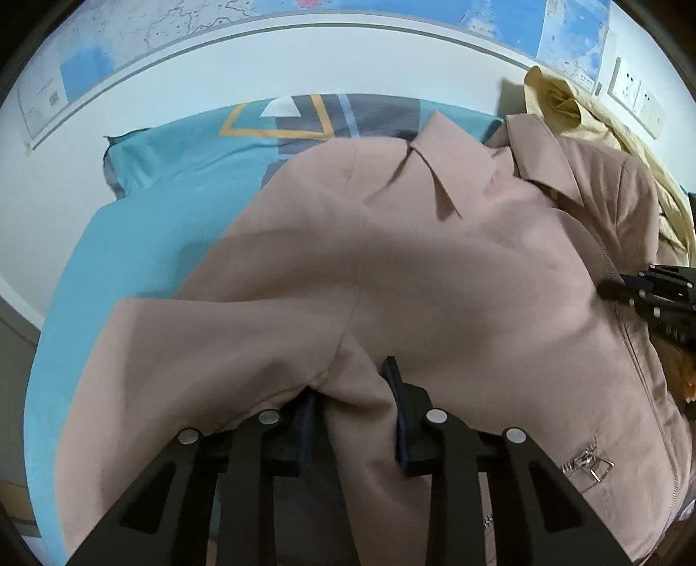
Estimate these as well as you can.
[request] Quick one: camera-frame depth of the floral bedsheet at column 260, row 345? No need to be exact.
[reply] no floral bedsheet in view
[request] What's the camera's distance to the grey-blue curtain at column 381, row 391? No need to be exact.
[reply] no grey-blue curtain visible
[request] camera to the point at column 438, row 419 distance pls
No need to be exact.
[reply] 0.08 m
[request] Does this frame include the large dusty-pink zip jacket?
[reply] yes
